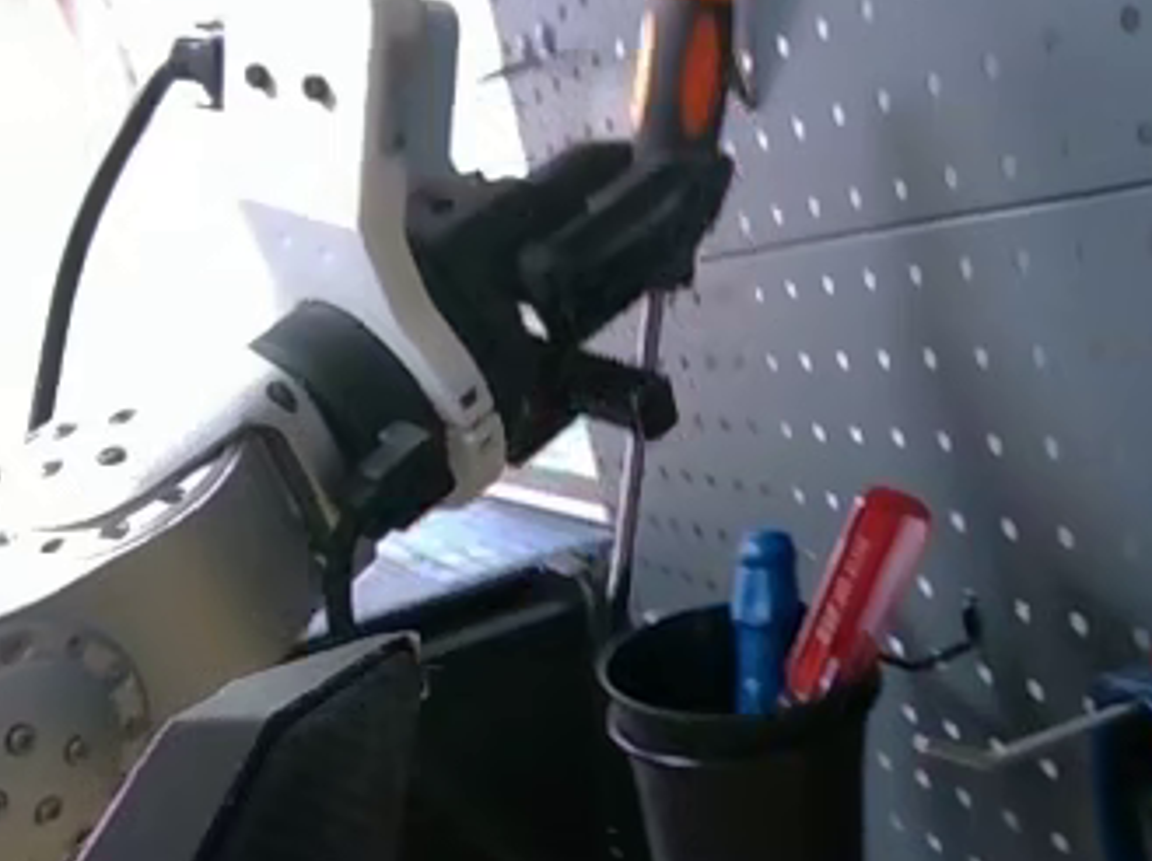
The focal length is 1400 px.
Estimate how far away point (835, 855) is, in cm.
41.7
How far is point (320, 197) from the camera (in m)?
0.267
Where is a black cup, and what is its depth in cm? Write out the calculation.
Pixel: (751, 799)
Edge pixels: (646, 820), (863, 820)
Apparent size = 863 − 646 = 217 px
True size ≈ 6.5 cm
Distance from the camera = focal length × true size / apparent size = 1400 × 6.5 / 217 = 41.9 cm
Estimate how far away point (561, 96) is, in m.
0.574
